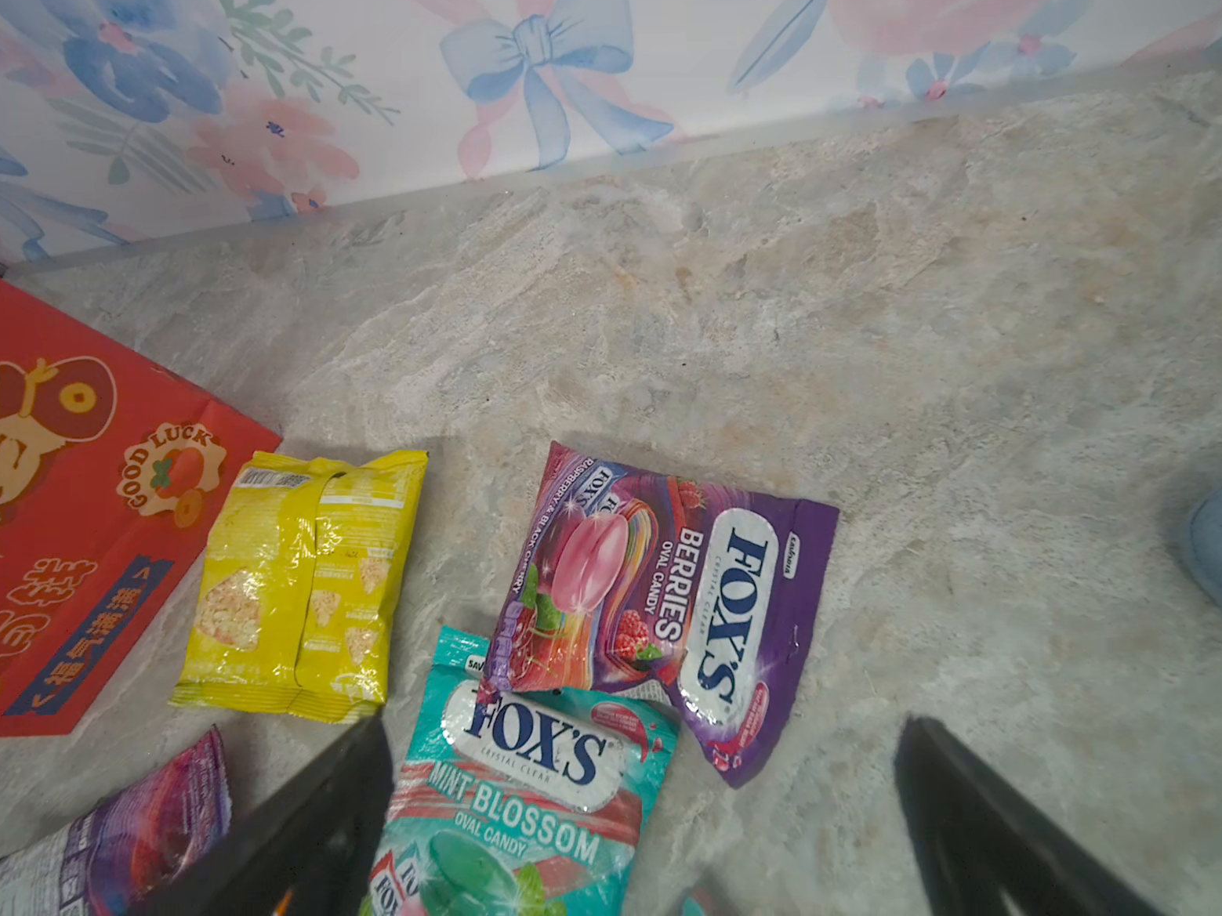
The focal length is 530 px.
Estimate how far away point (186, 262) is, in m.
0.49
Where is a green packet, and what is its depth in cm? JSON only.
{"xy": [532, 776], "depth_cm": 23.8}
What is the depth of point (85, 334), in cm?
27.9
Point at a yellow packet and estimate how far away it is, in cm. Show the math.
Pixel: (370, 499)
Endpoints: (313, 576), (399, 591)
Size in pixels = √((399 − 313)² + (591 − 576)²) = 87 px
True size ≈ 5.2 cm
Depth = focal length × true size / size in pixels = 530 × 5.2 / 87 = 31.7 cm
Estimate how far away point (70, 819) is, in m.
0.31
